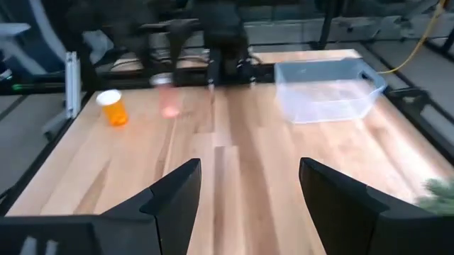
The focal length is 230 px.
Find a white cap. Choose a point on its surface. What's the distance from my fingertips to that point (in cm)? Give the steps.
Where the fingertips would meet: at (253, 166), depth ≈ 10.9 cm
White cap: at (109, 96), depth ≈ 45.4 cm
Forward = object depth − fingertip depth = 45.4 − 10.9 = 34.5 cm
Right of the fingertips ≈ -25.3 cm
Down from the fingertips ≈ -7.9 cm
Total distance = √(forward² + right² + down²) = √(34.5² + (-25.3)² + (-7.9)²) = 43.5 cm
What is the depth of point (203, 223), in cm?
32.2
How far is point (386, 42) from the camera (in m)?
2.796
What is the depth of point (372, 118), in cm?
47.8
